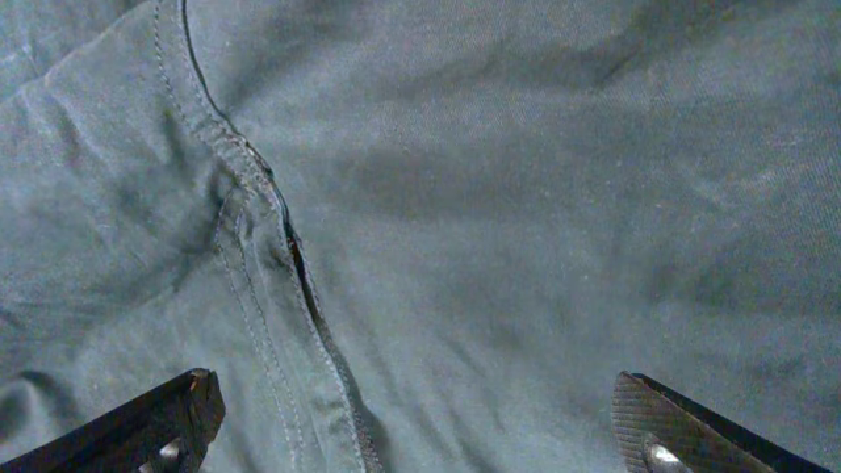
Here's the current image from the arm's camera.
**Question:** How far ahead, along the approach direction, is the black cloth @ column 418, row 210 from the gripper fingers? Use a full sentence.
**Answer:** Projected onto the approach axis, the distance from the fingertips to the black cloth @ column 418, row 210 comes to 7.5cm.

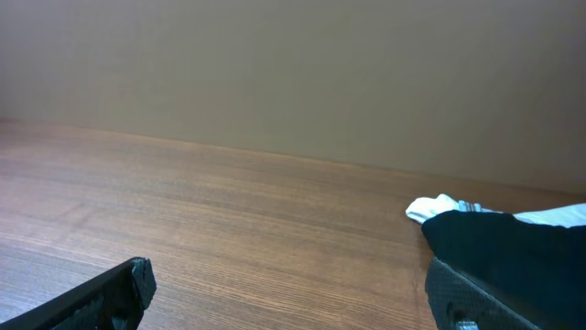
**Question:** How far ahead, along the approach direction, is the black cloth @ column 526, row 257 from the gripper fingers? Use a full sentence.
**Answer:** Projected onto the approach axis, the distance from the fingertips to the black cloth @ column 526, row 257 comes to 20.3cm.

